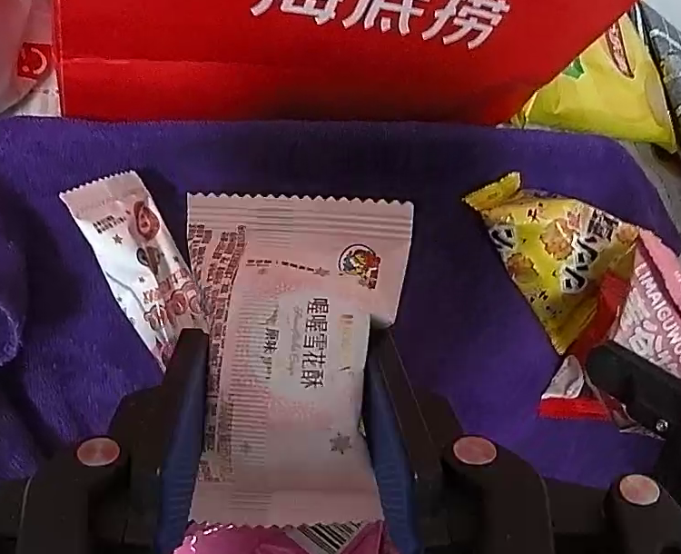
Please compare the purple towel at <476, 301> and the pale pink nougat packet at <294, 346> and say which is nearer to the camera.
The pale pink nougat packet
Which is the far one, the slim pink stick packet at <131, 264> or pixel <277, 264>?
The slim pink stick packet at <131, 264>
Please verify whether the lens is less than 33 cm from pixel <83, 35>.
Yes
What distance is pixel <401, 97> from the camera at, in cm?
~22.8 cm
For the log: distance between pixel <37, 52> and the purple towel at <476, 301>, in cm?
~22.7 cm
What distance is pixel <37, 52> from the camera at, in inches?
~8.1 in
